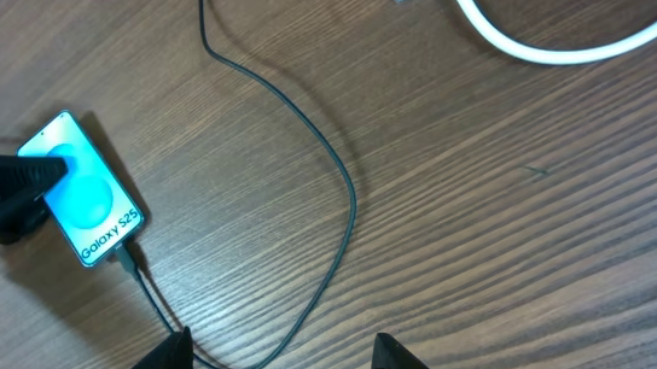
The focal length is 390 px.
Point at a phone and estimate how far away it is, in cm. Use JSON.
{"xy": [98, 215], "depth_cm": 35.0}
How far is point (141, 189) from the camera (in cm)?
35.4
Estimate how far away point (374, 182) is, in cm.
27.7
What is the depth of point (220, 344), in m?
0.309
